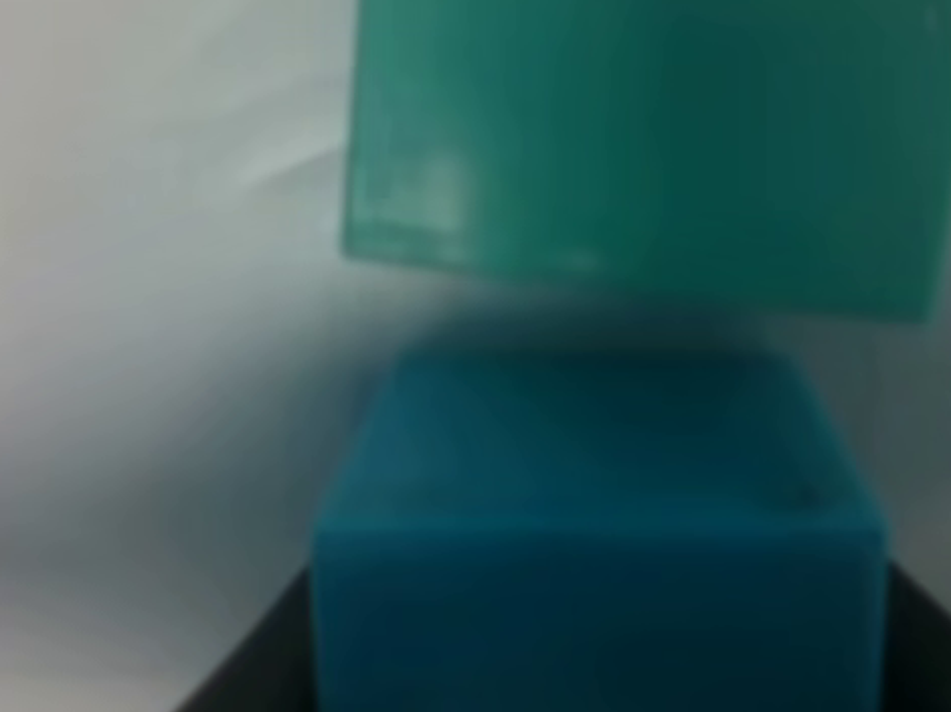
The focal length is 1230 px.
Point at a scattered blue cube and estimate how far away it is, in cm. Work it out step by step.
Pixel: (593, 557)
Endpoints: (312, 563), (885, 563)
Size in pixels = 885 - 312 = 573 px
Real size ≈ 4.6 cm
Depth = focal length × real size / size in pixels = 1230 × 4.6 / 573 = 9.9 cm
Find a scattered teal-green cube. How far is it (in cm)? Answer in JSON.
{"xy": [674, 49], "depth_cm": 9.5}
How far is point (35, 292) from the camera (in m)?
0.131
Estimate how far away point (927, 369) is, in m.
0.130
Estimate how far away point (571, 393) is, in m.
0.123
